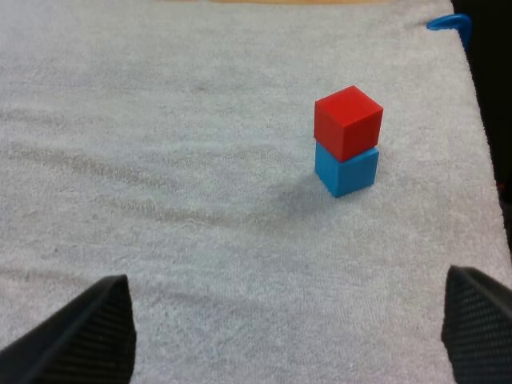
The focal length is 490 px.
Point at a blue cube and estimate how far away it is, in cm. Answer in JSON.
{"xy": [353, 175], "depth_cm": 41.2}
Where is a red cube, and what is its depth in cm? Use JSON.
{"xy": [347, 116], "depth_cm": 38.0}
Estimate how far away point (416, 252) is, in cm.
38.5
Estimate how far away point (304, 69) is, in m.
0.56
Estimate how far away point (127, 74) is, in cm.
55.6
